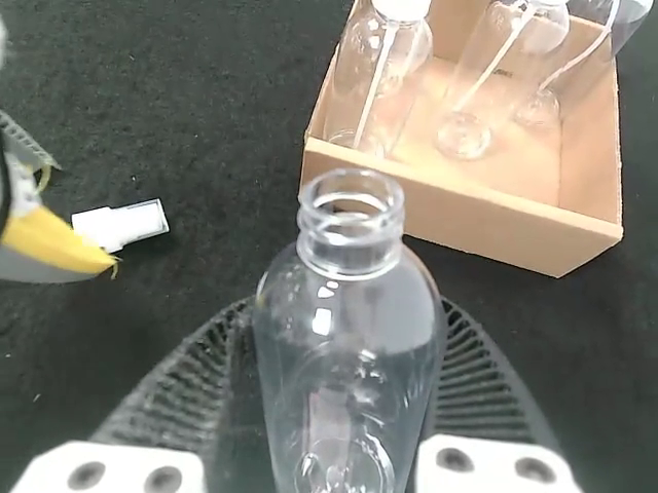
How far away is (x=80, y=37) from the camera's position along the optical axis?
30.1 centimetres

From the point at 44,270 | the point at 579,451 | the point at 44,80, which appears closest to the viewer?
the point at 44,270

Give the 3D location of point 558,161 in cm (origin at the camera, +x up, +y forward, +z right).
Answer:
(4.9, 29.0, 14.5)

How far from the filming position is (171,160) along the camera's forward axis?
0.870 feet

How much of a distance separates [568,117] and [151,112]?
258 mm

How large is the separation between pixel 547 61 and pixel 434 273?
0.137 metres

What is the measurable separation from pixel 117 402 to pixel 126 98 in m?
0.175

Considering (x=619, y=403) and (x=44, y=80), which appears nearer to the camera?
(x=619, y=403)

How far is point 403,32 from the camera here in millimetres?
197

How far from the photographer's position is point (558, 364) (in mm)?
235

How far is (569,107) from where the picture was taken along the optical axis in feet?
0.971

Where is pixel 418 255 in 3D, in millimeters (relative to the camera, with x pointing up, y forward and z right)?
(-8, 255, 52)

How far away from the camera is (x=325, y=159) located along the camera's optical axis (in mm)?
220

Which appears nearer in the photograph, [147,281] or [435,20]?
[147,281]

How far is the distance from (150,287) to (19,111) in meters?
0.139

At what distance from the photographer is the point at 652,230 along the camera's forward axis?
0.276m

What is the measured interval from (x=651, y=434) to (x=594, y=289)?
0.075 metres

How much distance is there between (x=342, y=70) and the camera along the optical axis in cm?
22.5

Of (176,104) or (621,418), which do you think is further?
(176,104)

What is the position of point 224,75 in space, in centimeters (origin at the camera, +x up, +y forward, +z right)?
(10.7, 30.1, -6.4)

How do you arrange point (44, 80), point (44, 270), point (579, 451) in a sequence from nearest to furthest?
point (44, 270), point (579, 451), point (44, 80)

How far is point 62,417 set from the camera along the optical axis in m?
0.206

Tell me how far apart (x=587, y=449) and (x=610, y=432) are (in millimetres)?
15
